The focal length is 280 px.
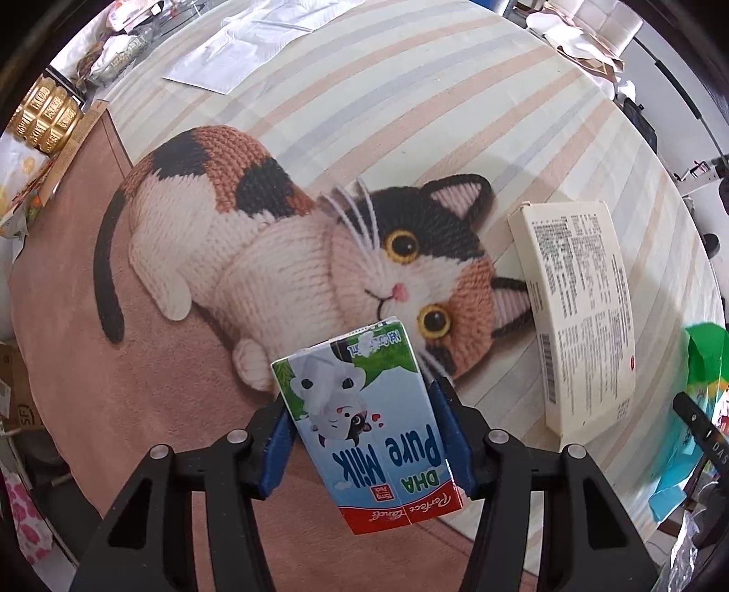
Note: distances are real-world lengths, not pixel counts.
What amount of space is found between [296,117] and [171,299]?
13.5 cm

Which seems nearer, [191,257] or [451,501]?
[451,501]

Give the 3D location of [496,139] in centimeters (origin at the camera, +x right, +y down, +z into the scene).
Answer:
(8.3, -10.8, 14.0)

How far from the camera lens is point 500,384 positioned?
0.428 feet

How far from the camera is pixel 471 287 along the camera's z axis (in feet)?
0.440

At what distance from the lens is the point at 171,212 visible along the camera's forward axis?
0.140 meters

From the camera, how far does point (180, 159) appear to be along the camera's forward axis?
0.468 ft

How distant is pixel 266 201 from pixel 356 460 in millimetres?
133

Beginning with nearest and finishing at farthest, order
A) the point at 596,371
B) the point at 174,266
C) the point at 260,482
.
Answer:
the point at 260,482 → the point at 596,371 → the point at 174,266

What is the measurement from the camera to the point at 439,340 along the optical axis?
133 millimetres

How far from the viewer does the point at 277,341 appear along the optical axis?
0.134 meters

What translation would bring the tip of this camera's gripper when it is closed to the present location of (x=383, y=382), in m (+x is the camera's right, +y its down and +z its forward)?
(0.006, -0.011, -0.041)

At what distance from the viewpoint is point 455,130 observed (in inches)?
5.54

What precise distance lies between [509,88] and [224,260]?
0.236m

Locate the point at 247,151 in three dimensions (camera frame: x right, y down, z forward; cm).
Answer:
(-7.3, -9.7, 14.2)

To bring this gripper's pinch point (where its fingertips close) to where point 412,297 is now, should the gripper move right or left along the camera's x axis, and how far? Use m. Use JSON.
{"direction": "right", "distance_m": 0.023}

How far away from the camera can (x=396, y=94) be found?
0.143 m

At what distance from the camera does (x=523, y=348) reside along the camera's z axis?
13.2 cm

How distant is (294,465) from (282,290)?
93 millimetres

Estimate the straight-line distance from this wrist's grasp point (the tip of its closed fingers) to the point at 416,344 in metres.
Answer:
0.030

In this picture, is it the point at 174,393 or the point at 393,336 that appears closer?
the point at 393,336

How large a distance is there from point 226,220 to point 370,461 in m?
0.140

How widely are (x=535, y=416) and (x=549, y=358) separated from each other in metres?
0.036

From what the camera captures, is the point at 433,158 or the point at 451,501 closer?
the point at 451,501

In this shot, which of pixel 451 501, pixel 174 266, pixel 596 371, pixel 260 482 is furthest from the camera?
pixel 174 266

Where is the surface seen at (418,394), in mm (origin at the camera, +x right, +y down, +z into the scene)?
(17, 28, 89)

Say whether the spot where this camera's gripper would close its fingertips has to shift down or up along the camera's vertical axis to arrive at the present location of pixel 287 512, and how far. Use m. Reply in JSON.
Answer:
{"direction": "down", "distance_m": 0.085}
